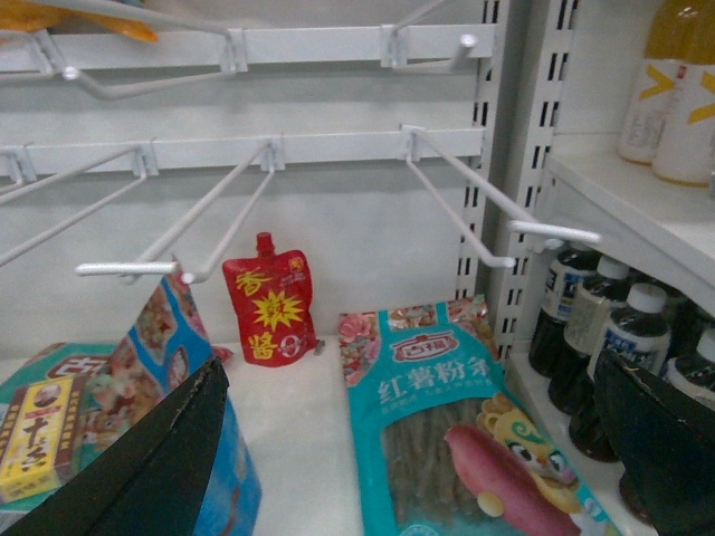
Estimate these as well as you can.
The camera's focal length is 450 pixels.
Which lies at the greater depth: point column 461, row 391 or point column 553, row 283?

point column 553, row 283

Which lies at the greater depth: point column 449, row 117 or point column 200, row 331?

point column 449, row 117

Which lies at the greater depth: point column 64, row 469 or point column 76, row 127?

point column 76, row 127

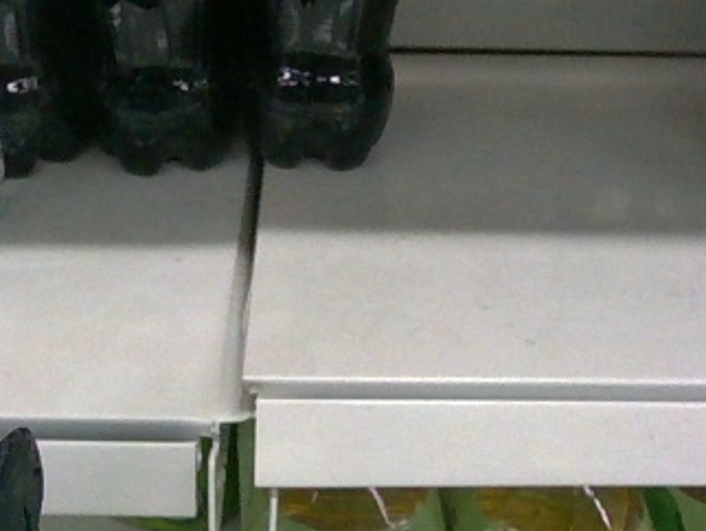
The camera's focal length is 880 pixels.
Which lies at the greater depth: point column 25, row 486 or point column 606, row 314?

point column 606, row 314

Which lies at the greater depth: point column 579, row 347 or point column 220, row 53?

point column 220, row 53

Which lies at the greater depth: point column 257, row 516 or point column 329, row 62?

point column 329, row 62

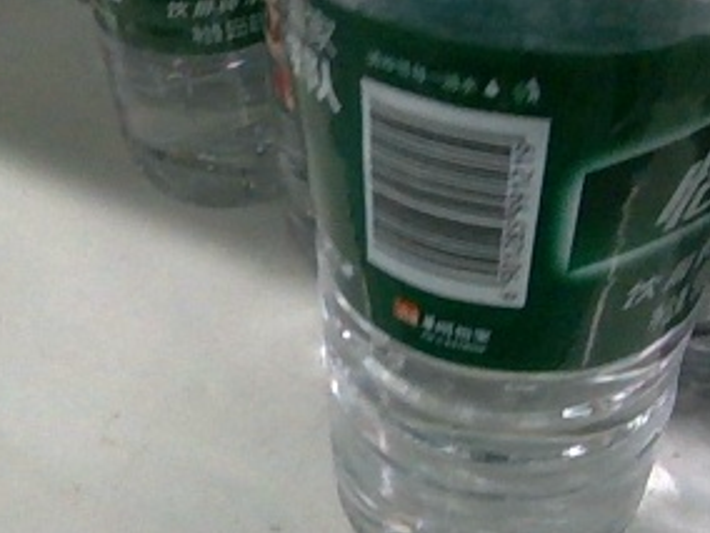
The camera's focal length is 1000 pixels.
Which lies at the greater depth: point column 203, row 334 or point column 596, row 176?

point column 203, row 334

Which lies at the greater depth: point column 556, row 193 or point column 163, row 156?

point column 163, row 156

Which lies at the greater depth: point column 156, row 334 or point column 506, row 146?

point column 156, row 334

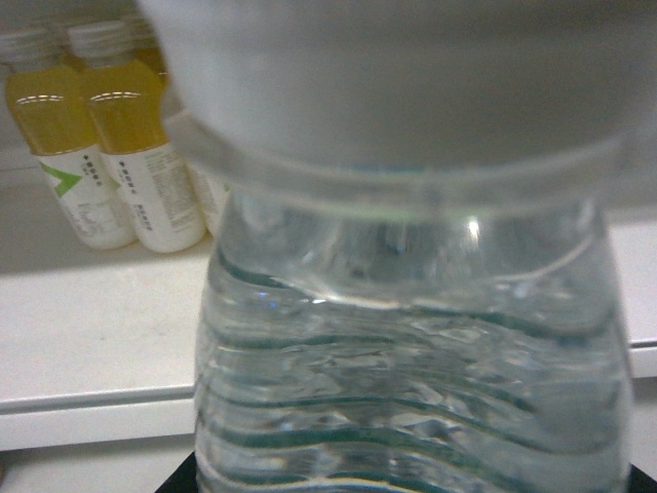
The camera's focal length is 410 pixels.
Which lies at the greater depth: point column 37, row 112 or point column 91, row 260?

point column 91, row 260

Which lies at the greater depth: point column 50, row 135 or point column 163, row 430?

point column 50, row 135

Which lies at the greater depth: point column 75, row 141 or point column 40, row 441?

point column 75, row 141

